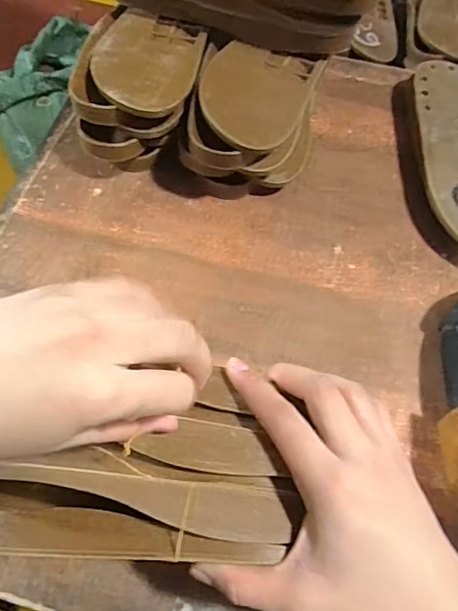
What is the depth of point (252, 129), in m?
0.405
